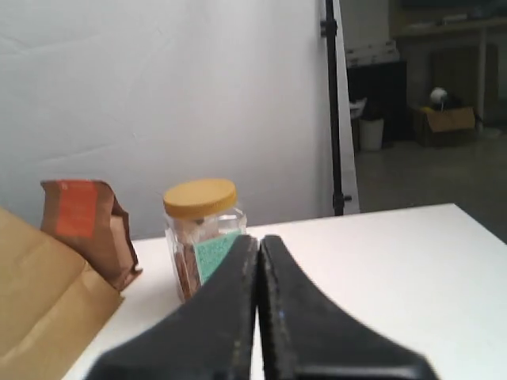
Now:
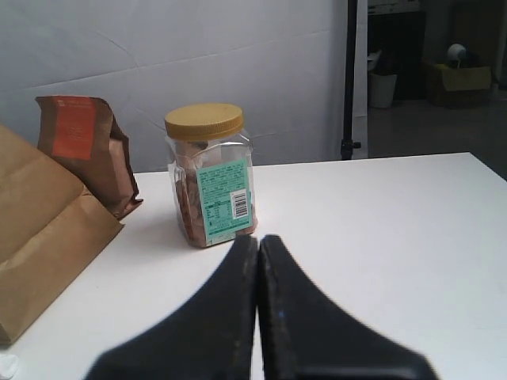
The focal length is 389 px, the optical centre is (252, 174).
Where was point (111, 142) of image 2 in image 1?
[112, 219]
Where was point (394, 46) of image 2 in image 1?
[379, 93]
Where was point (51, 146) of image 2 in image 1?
[53, 226]
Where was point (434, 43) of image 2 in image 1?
[416, 89]
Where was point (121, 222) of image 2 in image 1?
[122, 294]
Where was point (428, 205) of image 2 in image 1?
[417, 261]
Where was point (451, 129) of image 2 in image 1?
[441, 169]
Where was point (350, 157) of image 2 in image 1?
[342, 212]
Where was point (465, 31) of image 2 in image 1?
[444, 75]
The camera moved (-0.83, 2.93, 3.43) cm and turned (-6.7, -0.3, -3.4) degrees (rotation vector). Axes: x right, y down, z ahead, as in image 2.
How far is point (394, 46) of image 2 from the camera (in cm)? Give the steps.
Same point in image 1: (379, 93)
Lens distortion: small
Corrected for the turn = (379, 93) rotated by (6.7, 0.3, 3.4) degrees = (391, 52)
Parallax in y = 52 - 46 = 6 px, too small to triangulate
Depth ~ 287.4 cm
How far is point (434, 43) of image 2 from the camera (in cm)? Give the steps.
Same point in image 1: (416, 89)
Lens distortion: small
Corrected for the turn = (416, 89) rotated by (6.7, 0.3, 3.4) degrees = (430, 50)
Parallax in y = 50 - 43 = 7 px, too small to triangulate
Depth ~ 286.0 cm
